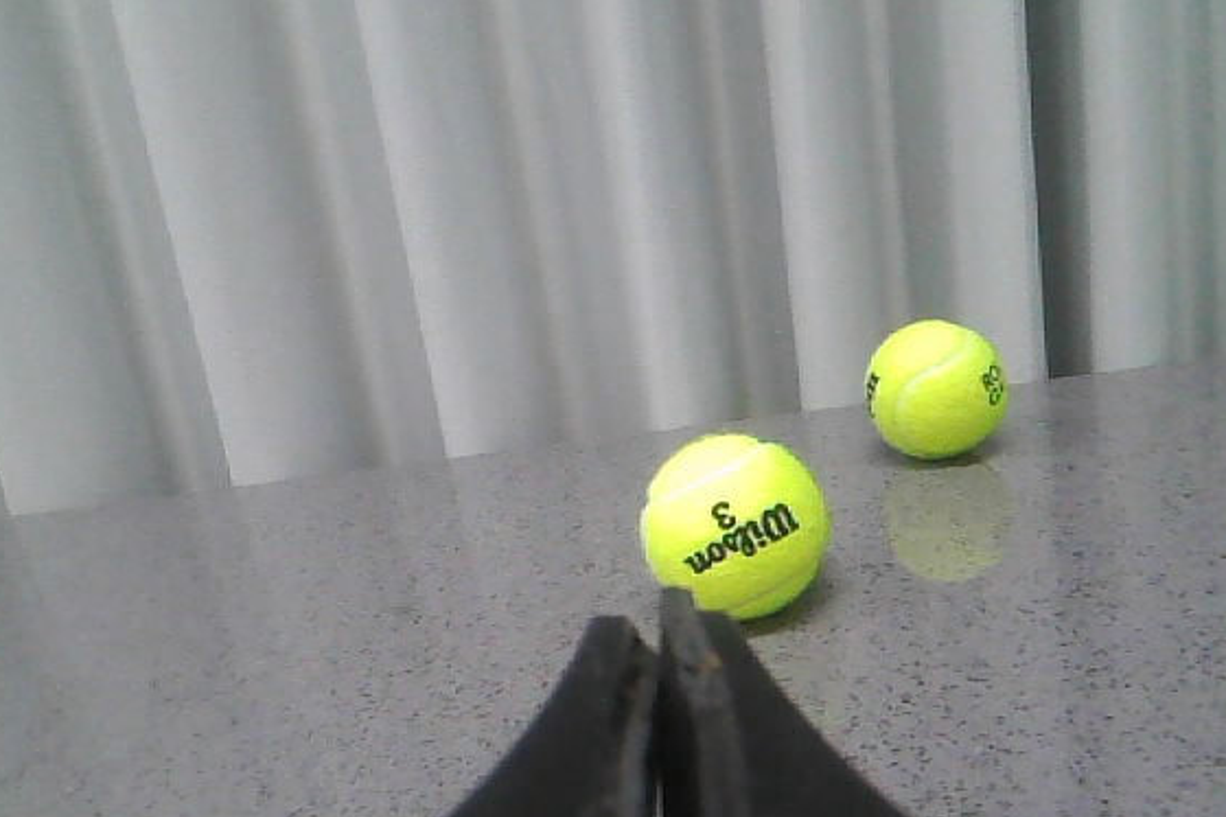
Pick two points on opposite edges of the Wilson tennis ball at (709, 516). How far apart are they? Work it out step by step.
Real span ~ 6.5 cm
Edges: (647, 498), (823, 551)
Apparent span = sqrt((823 - 647)**2 + (551 - 498)**2) = 184 px
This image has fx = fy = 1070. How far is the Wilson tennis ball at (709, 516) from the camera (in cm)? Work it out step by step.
Distance from the camera = focal length * real span / apparent span = 1070 * 6.5 / 184 = 37.8 cm
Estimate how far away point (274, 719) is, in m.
0.380
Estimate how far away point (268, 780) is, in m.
0.340
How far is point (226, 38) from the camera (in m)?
0.624
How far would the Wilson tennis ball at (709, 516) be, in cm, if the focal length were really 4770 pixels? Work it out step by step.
Distance from the camera = focal length * real span / apparent span = 4770 * 6.5 / 184 = 168.5 cm
